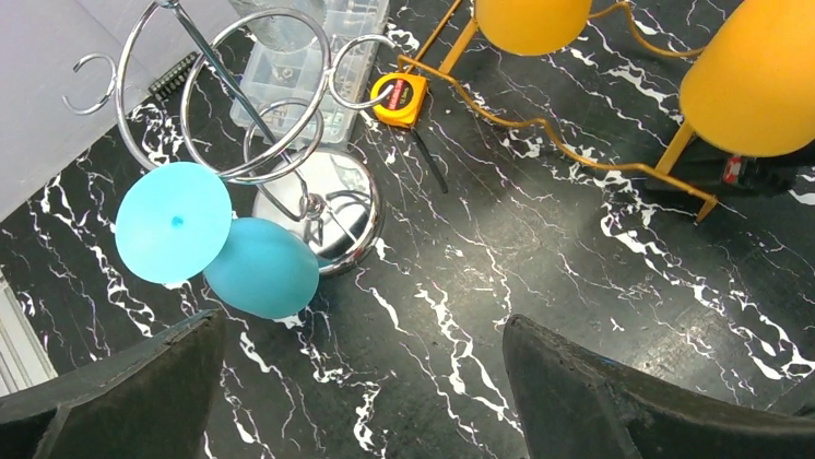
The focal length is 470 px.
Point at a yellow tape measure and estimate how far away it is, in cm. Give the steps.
Pixel: (399, 108)
Edge pixels: (387, 124), (404, 73)
Span in the image = sqrt((404 - 387)**2 + (124 - 73)**2) = 54 px
True span ~ 6.1 cm
Depth = focal length * true span / span in the image = 470 * 6.1 / 54 = 53.1 cm
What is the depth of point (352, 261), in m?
0.501
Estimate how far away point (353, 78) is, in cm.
51.3
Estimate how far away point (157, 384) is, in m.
0.104
